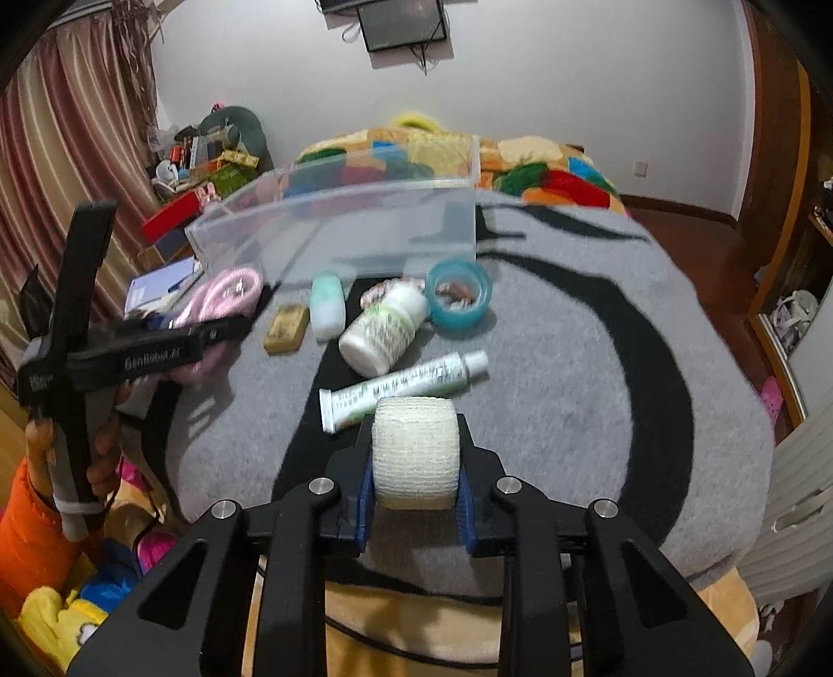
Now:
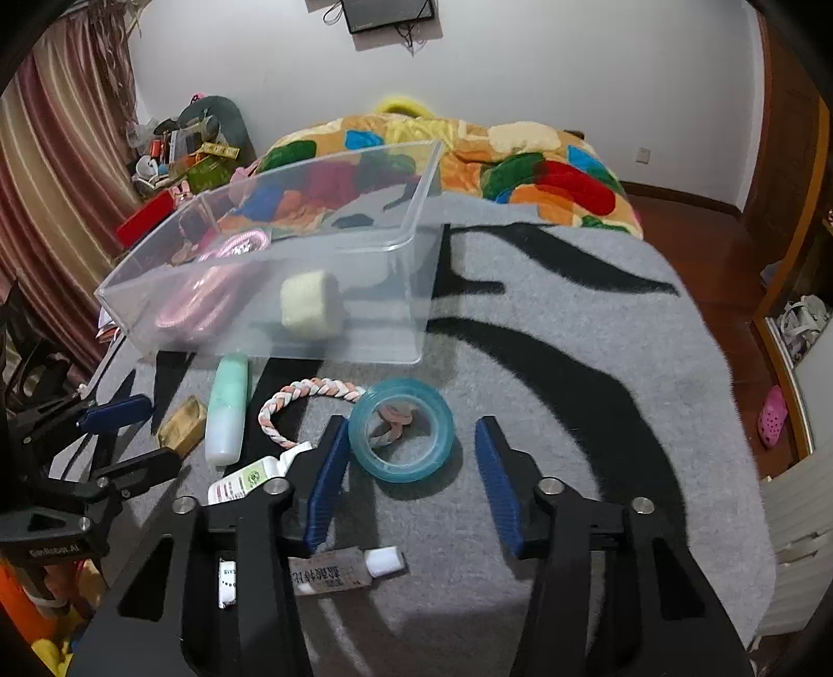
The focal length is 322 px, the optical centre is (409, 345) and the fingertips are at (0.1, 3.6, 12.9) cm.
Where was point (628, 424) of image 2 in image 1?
[619, 302]
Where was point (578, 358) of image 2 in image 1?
[580, 270]
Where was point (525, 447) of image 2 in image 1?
[552, 310]
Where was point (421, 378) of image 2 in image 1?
[474, 265]
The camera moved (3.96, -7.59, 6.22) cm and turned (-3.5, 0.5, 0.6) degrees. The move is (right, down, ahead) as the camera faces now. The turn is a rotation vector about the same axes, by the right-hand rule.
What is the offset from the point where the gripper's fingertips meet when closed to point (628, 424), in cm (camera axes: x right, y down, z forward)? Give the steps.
In image 1: (619, 302)
Lens distortion: too large to triangulate
Depth by eye ~ 11.5 cm
Right of the camera ~ 9.6 cm
Down from the camera ~ 3.5 cm
From the fingertips = (right, down, depth) - fingertips = (9.6, 3.5, 11.5) - (0.1, 3.6, 12.9) = (9.5, -0.1, -1.4) cm
Would closing now pinch that exact spot? no
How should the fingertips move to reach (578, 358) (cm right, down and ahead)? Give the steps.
In image 1: (580, 270)
Lens distortion: too large to triangulate
Depth by eye ~ 14.4 cm
Right of the camera ~ 8.4 cm
Down from the camera ~ 0.6 cm
From the fingertips = (right, down, depth) - fingertips = (8.4, 0.6, 14.4) - (0.1, 3.6, 12.9) = (8.3, -3.0, 1.5) cm
Would closing now pinch that exact spot? no
